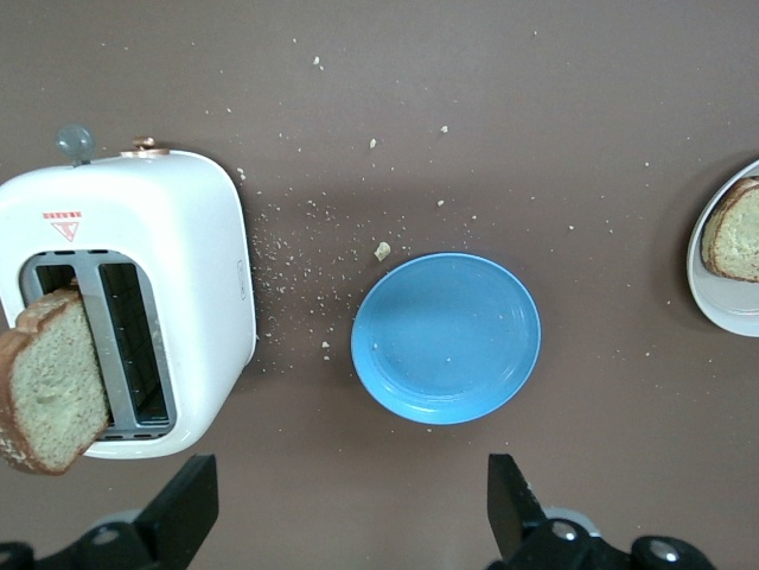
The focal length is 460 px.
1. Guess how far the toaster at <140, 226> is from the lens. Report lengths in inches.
It's roughly 11.6 in from the lens.
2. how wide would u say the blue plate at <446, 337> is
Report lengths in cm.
It measures about 19.6 cm.
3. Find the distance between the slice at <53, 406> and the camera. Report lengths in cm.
29.3 cm from the camera.
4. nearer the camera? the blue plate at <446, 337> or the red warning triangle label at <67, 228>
That's the red warning triangle label.
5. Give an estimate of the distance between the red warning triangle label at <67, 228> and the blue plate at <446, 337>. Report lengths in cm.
Close to 35.1 cm.
